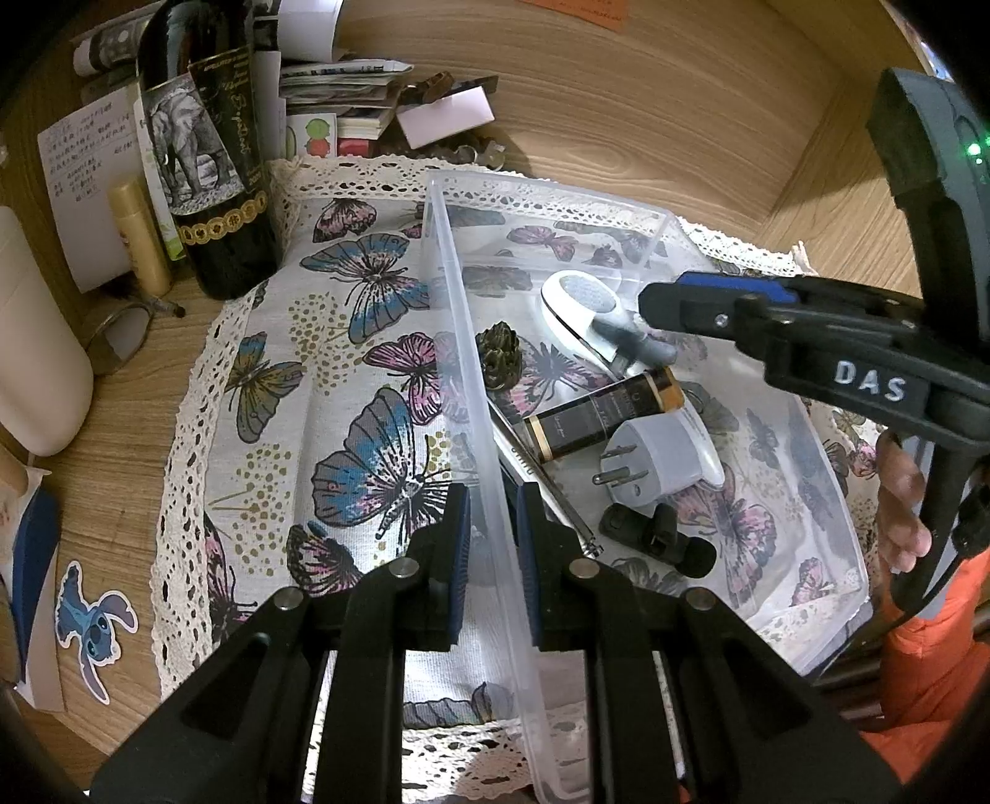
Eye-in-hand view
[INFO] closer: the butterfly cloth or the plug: The plug
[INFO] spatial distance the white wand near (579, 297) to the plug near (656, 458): 0.095 meters
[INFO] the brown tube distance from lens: 0.169 meters
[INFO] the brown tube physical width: 0.022 meters
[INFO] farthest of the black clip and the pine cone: The pine cone
